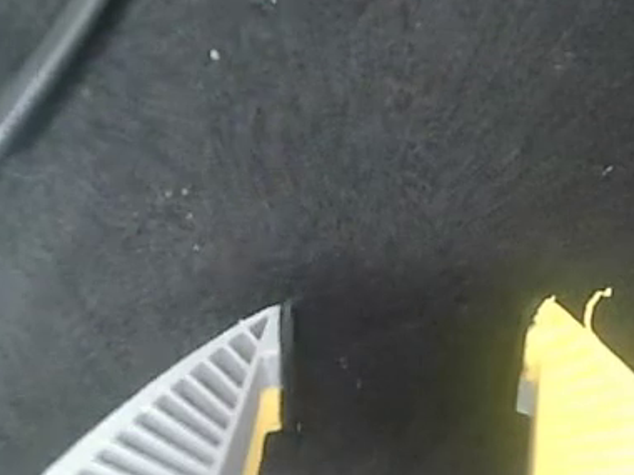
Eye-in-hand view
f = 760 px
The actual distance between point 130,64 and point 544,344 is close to 7cm.
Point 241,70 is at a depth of 11cm.
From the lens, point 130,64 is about 11cm away.
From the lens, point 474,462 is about 13cm away.
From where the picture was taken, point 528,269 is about 12cm away.
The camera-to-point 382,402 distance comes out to 13cm.
